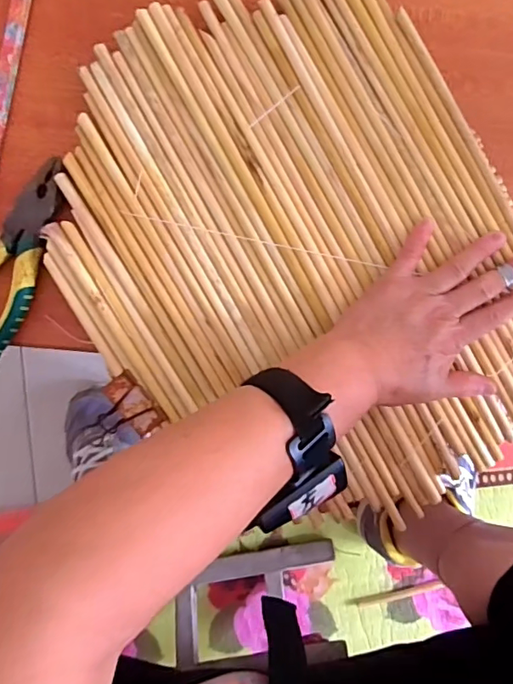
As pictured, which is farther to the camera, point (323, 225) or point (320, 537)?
point (320, 537)

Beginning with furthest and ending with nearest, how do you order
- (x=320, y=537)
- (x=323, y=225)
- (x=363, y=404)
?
(x=320, y=537)
(x=323, y=225)
(x=363, y=404)

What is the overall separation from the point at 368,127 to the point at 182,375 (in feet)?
0.80

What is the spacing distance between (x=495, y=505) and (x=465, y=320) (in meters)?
0.39

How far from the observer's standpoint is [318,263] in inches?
15.46

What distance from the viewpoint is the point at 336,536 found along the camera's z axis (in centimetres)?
66.9

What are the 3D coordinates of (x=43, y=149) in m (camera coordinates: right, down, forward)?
(-0.171, -0.159, 0.428)

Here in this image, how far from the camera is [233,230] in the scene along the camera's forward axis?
395 mm

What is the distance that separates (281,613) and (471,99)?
0.46 meters

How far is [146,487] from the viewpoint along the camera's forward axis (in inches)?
9.94

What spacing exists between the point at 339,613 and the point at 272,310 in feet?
1.60

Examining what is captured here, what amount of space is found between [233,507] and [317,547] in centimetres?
42.8

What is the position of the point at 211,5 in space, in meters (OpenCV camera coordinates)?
(-0.033, -0.258, 0.375)

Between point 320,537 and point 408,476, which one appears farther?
point 320,537

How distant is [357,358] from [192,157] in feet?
0.66

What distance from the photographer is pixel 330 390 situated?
1.054 feet

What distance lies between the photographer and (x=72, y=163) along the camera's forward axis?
0.40 metres

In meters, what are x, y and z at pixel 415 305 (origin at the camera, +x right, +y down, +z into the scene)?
(0.120, -0.027, 0.361)

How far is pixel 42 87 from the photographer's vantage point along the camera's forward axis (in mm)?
417

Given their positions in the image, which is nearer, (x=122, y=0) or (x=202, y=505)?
(x=202, y=505)

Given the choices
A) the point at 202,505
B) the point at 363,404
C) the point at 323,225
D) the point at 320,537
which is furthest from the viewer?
the point at 320,537

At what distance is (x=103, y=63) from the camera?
0.39m

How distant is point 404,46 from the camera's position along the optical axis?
1.173 feet
